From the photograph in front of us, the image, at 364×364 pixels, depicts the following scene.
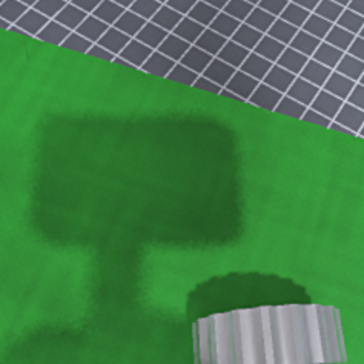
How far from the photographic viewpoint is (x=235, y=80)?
16.6 cm

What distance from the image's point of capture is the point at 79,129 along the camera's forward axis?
0.16 meters

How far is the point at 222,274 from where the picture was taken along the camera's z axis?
0.13 meters

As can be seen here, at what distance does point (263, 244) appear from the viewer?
135 millimetres

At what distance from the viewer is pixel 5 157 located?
0.510 ft

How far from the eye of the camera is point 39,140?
0.16 m

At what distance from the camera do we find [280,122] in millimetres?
156
